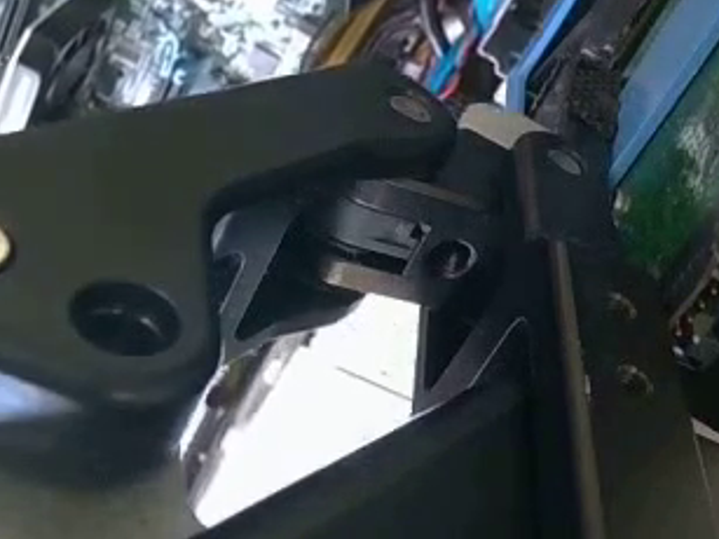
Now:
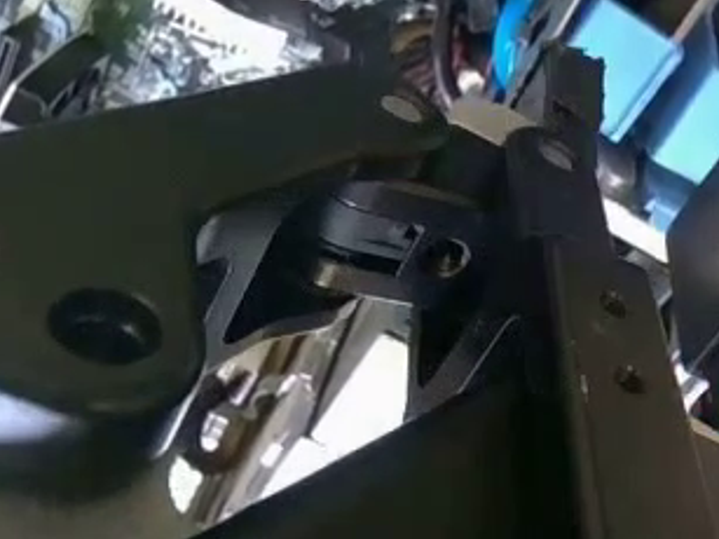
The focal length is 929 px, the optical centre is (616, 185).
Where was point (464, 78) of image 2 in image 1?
[450, 27]
